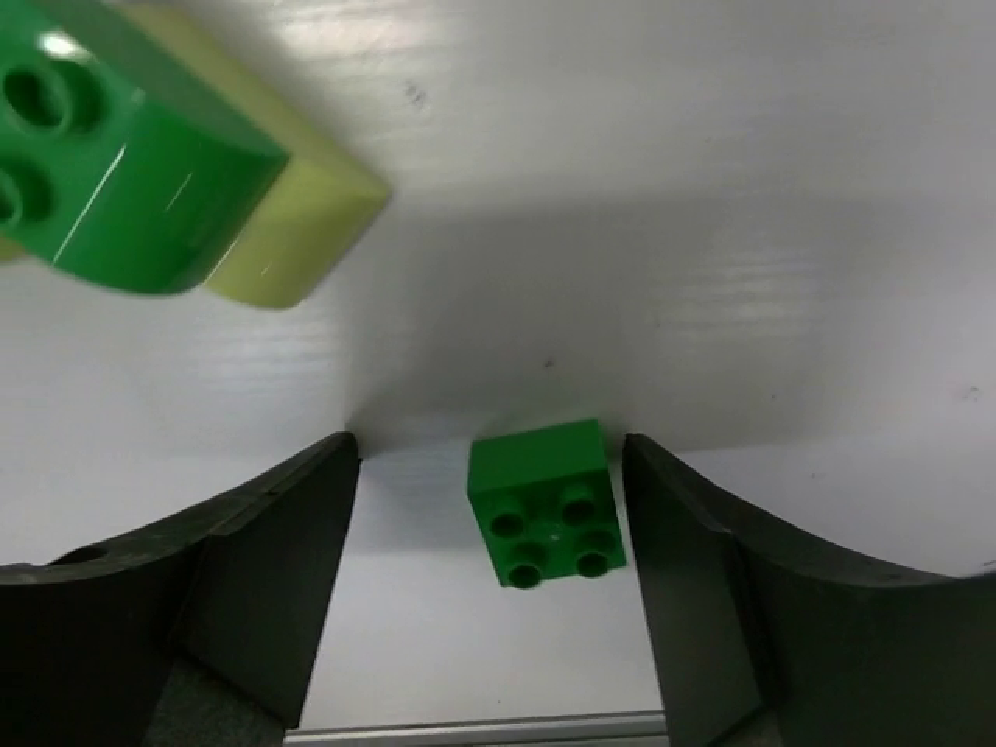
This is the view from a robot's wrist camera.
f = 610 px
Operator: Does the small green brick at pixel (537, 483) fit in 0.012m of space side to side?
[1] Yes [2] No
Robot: [2]
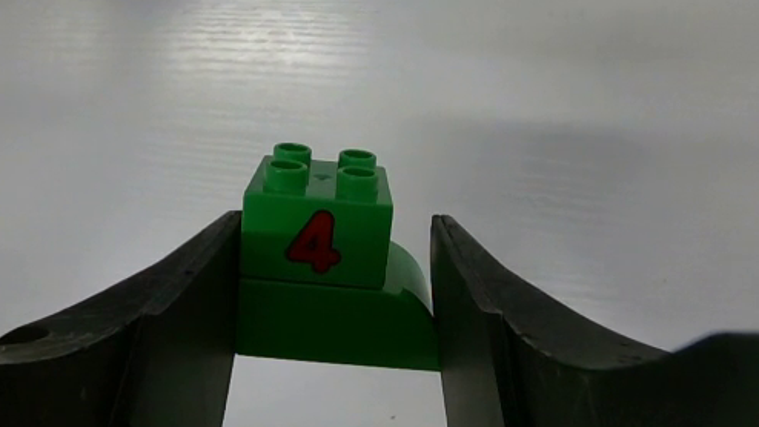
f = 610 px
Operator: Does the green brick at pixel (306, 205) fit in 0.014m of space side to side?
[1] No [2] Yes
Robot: [1]
